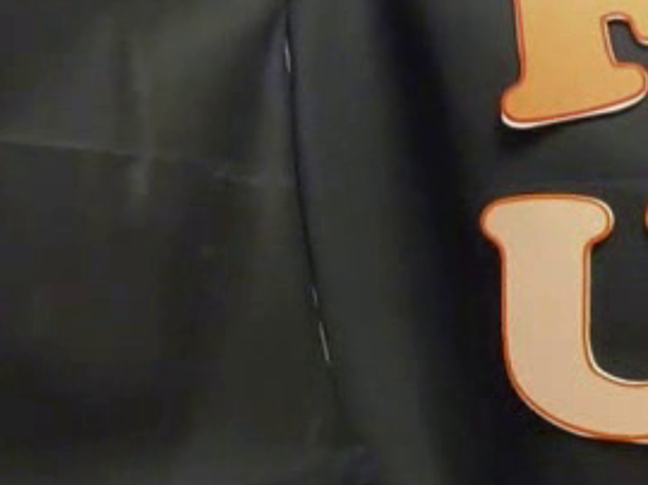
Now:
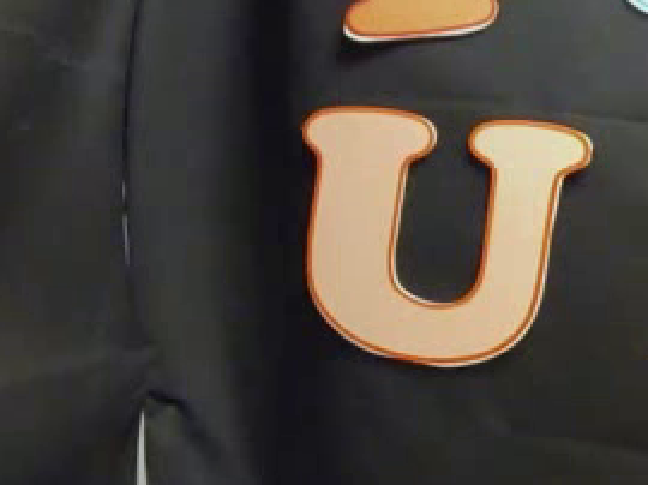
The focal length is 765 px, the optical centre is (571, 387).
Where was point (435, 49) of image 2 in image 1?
[595, 127]
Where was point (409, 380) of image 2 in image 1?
[617, 459]
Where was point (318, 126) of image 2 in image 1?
[494, 217]
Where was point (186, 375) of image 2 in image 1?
[398, 467]
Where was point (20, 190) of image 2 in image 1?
[209, 308]
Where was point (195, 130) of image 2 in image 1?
[374, 230]
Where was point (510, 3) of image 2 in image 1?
out of view
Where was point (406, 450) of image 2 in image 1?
out of view
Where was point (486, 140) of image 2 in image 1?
out of view
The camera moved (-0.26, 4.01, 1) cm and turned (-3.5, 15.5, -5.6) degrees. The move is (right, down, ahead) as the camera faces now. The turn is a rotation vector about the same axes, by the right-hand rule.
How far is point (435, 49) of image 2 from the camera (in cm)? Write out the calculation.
Match in image 1: (595, 127)
Lens distortion: too large to triangulate
Depth by eye ≈ 77.6 cm
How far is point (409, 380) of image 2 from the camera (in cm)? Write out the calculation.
Match in image 1: (617, 459)
Lens distortion: too large to triangulate
Depth by eye ≈ 87.9 cm
